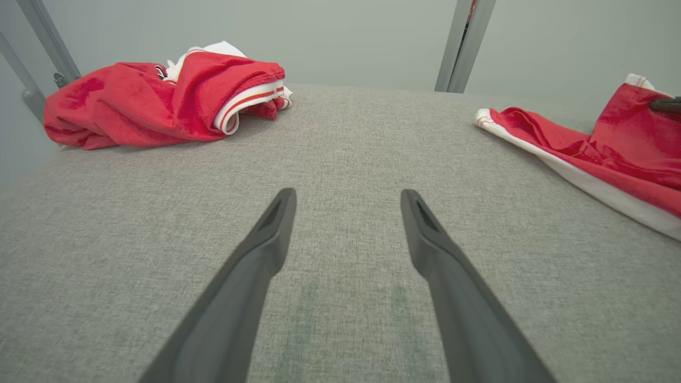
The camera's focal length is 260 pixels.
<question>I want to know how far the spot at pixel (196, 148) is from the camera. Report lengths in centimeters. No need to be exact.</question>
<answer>23</answer>
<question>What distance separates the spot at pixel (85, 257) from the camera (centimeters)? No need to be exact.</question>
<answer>15</answer>
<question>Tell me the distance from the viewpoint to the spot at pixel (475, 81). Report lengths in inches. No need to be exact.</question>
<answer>25</answer>
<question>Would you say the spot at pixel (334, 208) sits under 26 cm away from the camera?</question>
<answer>yep</answer>
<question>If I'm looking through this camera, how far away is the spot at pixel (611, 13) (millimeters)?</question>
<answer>500</answer>
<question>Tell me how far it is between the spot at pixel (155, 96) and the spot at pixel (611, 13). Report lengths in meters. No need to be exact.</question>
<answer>0.83</answer>
